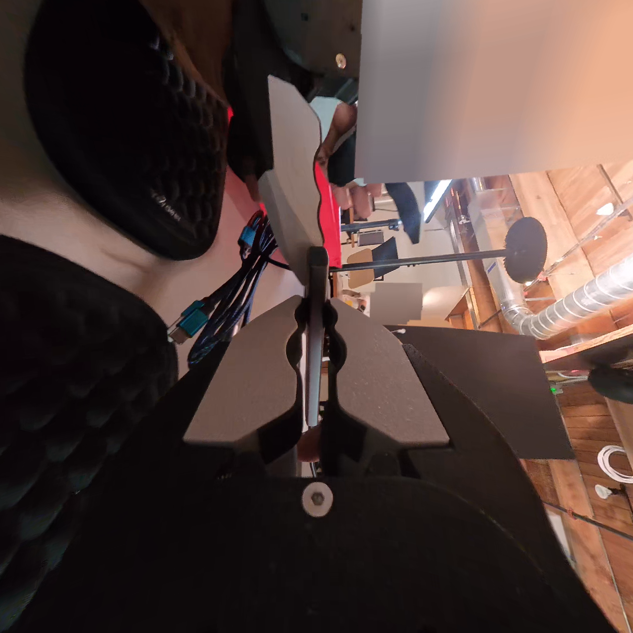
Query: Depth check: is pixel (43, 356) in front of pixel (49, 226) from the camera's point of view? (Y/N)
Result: Y
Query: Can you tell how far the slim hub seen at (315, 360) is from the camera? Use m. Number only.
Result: 0.148
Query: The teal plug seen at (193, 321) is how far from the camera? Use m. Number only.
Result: 0.143
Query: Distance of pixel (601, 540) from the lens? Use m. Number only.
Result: 3.021
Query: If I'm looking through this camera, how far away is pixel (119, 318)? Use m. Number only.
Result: 0.123
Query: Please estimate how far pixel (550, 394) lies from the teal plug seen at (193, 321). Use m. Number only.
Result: 0.815
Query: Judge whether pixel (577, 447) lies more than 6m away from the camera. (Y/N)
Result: N
